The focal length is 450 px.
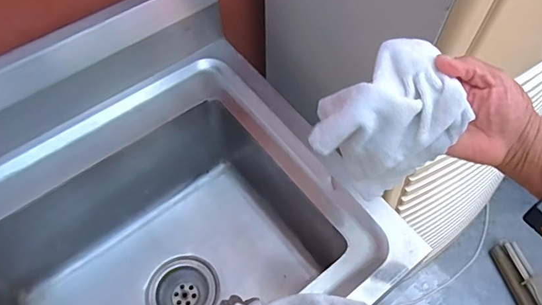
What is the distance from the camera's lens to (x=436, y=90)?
1.182 ft

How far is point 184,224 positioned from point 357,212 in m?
0.336

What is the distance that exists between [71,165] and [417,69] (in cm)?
48.9

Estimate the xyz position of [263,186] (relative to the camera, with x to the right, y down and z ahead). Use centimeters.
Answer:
(-1.1, 6.0, 78.1)

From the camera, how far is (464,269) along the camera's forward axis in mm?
1372

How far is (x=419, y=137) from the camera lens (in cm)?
36.9

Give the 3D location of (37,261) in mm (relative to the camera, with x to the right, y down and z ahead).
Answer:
(-344, 162, 689)

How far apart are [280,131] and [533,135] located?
14.20 inches

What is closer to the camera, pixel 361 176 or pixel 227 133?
pixel 361 176

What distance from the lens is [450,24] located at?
0.443 metres

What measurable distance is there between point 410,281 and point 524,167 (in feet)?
3.538

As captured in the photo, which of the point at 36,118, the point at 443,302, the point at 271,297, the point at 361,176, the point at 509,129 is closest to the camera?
the point at 509,129

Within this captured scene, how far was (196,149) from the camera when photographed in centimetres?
78.6

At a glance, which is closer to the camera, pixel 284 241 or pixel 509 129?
pixel 509 129

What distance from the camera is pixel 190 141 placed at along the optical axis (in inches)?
30.01

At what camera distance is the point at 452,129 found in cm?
37.5

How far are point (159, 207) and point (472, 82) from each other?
594mm

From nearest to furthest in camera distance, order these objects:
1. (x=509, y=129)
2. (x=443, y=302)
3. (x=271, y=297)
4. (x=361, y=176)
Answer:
(x=509, y=129), (x=361, y=176), (x=271, y=297), (x=443, y=302)

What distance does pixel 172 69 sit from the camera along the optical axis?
2.399 feet

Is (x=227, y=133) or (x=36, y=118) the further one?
(x=227, y=133)

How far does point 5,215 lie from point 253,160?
349 millimetres

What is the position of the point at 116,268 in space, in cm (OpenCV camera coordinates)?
(-24.7, 18.7, 73.8)

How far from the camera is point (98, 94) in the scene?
0.713 meters
